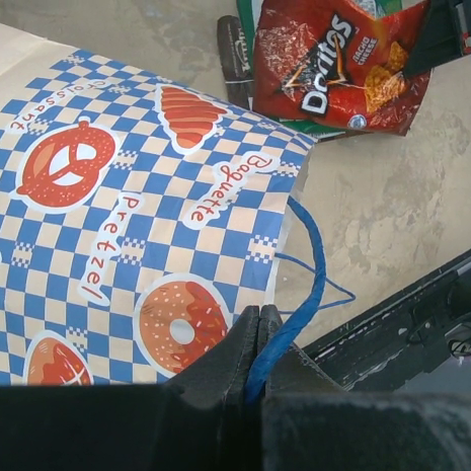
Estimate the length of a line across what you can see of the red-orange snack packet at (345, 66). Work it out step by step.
True size ≈ 18.4 cm
Edges: (254, 64), (401, 68)
Size in pixels = √((401 − 254)² + (68 − 64)²) = 147 px
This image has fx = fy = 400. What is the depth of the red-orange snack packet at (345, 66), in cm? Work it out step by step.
Distance from the camera = focal length × true size ÷ size in pixels = 400 × 18.4 ÷ 147 = 50.1 cm
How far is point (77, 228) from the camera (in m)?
0.180
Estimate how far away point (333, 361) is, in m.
0.555
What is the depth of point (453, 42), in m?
0.439
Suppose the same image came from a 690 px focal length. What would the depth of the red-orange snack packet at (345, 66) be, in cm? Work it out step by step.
Distance from the camera = focal length × true size ÷ size in pixels = 690 × 18.4 ÷ 147 = 86.4 cm
